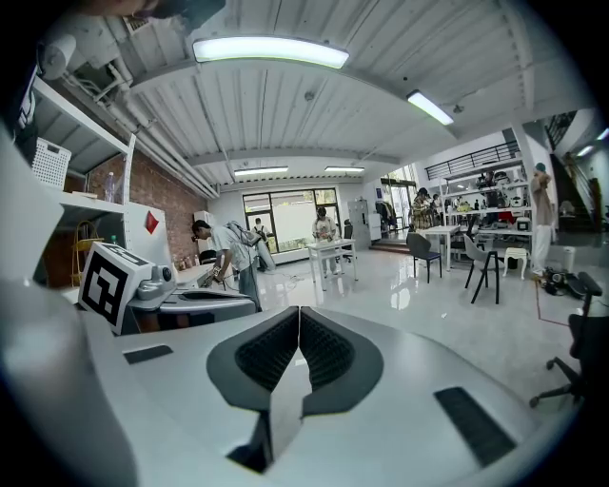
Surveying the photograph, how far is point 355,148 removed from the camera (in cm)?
302.6

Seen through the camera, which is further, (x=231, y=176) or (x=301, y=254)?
(x=301, y=254)

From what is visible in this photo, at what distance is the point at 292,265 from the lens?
4.397 m

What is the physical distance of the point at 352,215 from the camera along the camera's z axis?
4880mm

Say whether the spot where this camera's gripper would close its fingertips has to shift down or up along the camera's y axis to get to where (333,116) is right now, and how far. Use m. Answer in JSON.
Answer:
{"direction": "up", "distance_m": 2.052}

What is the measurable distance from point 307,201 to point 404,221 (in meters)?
3.754

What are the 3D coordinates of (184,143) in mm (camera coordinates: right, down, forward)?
(-1984, -1631, 1741)

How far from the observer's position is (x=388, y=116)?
1.803m

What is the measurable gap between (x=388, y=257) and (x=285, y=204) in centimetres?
339.0

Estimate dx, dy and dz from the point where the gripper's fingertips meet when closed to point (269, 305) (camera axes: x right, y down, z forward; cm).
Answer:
(-50.1, 99.7, 203.0)

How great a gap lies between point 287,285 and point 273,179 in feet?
10.794

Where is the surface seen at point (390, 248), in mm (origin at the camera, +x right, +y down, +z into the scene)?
(2787, 284, 4097)

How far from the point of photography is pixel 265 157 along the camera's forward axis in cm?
259.9

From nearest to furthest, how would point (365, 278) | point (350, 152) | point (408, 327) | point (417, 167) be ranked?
point (408, 327) < point (365, 278) < point (350, 152) < point (417, 167)

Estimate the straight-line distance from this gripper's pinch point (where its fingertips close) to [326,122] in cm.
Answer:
284.3

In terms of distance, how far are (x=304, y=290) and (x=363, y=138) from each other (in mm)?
3356

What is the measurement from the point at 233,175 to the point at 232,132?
1696 millimetres

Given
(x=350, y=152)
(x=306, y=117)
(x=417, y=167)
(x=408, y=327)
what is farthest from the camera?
(x=417, y=167)

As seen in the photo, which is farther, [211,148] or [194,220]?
[194,220]

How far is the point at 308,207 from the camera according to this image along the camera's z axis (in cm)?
455.3

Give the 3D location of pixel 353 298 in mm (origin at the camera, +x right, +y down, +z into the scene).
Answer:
(763, 866, 1973)

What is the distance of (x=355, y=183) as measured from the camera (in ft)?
15.573

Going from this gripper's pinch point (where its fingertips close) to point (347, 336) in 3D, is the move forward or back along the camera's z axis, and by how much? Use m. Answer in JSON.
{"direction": "back", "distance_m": 0.044}

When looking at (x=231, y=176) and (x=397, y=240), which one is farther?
(x=397, y=240)

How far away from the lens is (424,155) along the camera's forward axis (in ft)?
9.249

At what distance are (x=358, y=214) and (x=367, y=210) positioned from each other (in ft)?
1.387

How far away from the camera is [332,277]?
2967mm
